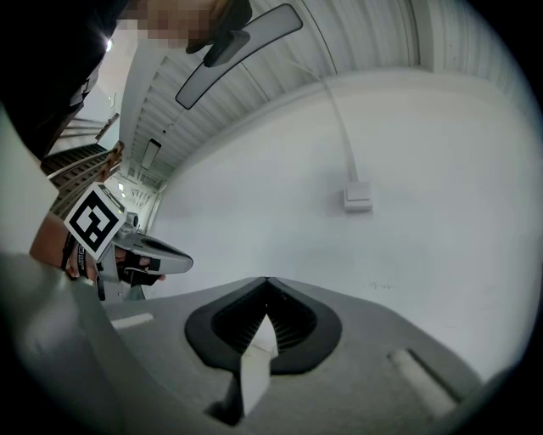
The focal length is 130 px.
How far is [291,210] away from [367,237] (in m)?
0.28

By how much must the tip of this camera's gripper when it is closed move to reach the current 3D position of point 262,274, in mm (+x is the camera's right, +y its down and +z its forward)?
(-22, 181, 357)

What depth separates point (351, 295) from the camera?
292mm

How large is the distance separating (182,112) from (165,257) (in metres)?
1.97

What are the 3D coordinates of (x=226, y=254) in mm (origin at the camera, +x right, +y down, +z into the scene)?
(-218, 202, 604)

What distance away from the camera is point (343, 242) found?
14.11 inches

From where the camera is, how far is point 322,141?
0.53 meters

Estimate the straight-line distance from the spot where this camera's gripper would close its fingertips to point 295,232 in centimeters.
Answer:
36.4

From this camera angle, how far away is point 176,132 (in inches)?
58.67

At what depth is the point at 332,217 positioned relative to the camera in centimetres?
40.3

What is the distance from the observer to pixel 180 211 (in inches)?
46.51

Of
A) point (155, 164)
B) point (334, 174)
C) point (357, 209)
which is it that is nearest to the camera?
point (357, 209)

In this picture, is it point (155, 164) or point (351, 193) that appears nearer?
point (351, 193)

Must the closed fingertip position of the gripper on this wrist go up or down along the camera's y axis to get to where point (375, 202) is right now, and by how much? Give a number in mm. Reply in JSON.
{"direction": "up", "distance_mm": 89}

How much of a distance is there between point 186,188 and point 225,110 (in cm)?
102.2

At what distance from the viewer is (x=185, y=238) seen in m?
0.92

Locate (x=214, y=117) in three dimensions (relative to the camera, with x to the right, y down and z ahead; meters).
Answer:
(-0.694, -1.197, 1.304)

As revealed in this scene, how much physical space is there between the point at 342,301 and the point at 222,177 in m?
0.97

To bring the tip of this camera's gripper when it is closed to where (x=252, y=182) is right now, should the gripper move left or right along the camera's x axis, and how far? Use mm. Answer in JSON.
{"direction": "left", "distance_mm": 89}

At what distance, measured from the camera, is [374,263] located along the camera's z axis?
0.947 ft

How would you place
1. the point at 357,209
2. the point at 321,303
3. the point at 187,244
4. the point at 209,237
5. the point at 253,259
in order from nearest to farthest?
1. the point at 321,303
2. the point at 357,209
3. the point at 253,259
4. the point at 209,237
5. the point at 187,244

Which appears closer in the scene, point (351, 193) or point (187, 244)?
point (351, 193)

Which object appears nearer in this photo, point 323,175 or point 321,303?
point 321,303

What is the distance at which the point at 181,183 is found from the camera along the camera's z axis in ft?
5.12

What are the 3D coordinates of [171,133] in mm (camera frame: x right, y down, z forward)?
(-1525, -1243, 1510)

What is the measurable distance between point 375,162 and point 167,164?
3.36 metres

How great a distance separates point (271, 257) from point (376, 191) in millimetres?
432
